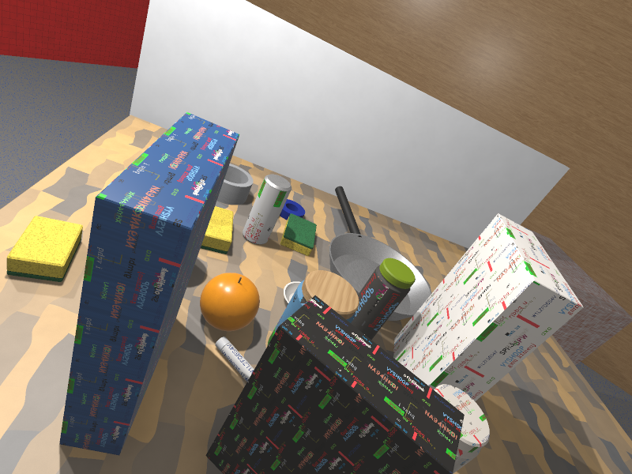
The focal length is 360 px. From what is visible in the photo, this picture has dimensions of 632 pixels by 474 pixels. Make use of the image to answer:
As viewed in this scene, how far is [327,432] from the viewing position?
0.28 meters

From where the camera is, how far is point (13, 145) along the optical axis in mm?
2086

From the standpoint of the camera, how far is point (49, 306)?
1.425 feet

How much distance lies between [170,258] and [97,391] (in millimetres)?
157

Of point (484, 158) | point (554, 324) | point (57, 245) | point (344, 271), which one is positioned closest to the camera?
point (554, 324)

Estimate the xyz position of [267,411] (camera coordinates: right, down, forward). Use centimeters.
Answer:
(-4.2, 15.0, 31.2)

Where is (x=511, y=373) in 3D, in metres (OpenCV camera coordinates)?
(0.397, 0.277, 0.740)

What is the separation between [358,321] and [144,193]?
440 mm

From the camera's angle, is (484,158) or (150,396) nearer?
(150,396)

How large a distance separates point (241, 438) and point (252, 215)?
418 millimetres

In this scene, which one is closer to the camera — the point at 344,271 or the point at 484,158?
the point at 344,271

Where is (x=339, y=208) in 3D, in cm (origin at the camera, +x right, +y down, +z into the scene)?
(6.5, -7.8, 101.4)

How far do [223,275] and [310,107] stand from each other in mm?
617

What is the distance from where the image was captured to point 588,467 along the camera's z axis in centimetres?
61.6

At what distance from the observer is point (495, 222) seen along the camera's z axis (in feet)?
1.70

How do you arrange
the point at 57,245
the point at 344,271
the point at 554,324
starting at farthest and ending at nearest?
the point at 344,271 > the point at 57,245 > the point at 554,324

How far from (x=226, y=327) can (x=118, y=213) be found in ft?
1.02

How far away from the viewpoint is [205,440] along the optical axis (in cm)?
39.1

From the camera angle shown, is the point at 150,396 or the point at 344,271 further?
the point at 344,271

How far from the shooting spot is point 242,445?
34.3cm

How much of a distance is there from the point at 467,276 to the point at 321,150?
62.8cm

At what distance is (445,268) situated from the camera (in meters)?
1.01

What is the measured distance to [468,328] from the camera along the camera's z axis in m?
0.44
